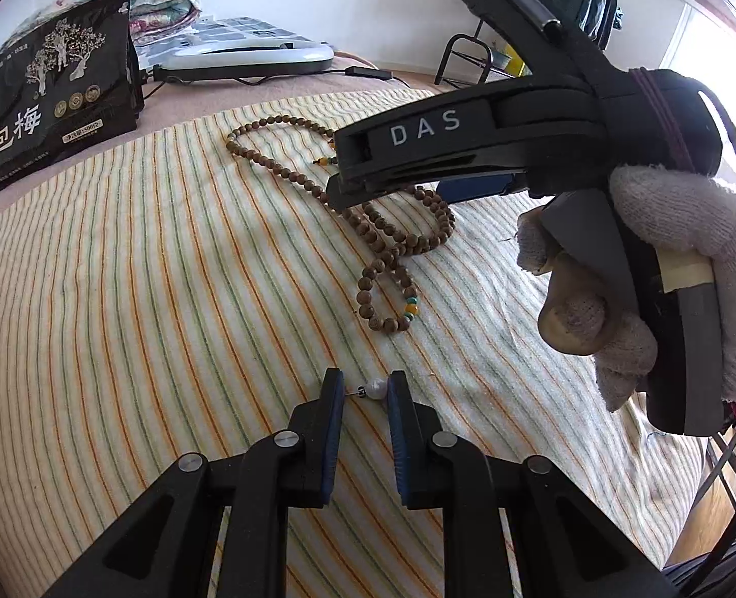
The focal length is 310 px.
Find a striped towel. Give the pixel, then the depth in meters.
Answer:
(157, 285), 0.122 meters

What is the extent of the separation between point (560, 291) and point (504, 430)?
67 millimetres

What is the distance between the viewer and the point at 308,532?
86mm

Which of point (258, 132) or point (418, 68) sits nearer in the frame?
point (258, 132)

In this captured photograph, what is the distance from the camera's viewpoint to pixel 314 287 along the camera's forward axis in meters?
0.14

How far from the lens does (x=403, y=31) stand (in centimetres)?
132.6

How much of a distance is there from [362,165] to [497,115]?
4.2 cm

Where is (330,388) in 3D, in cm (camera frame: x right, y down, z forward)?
(-1.2, 3.0, 10.1)

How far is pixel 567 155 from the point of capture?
67 millimetres

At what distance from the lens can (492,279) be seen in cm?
17.3

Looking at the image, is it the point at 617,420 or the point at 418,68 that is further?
the point at 418,68

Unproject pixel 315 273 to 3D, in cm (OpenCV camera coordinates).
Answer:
(-2.5, -1.2, 14.6)

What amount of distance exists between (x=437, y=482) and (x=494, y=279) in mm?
134

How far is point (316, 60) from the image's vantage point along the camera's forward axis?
30.7 centimetres

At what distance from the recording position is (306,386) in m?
0.12

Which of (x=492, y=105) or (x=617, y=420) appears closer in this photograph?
(x=492, y=105)

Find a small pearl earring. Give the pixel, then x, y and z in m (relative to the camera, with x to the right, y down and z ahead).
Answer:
[375,387], at (0.003, 0.034, 0.118)

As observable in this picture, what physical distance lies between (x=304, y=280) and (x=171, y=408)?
8.2 centimetres

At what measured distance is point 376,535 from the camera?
9.0 cm
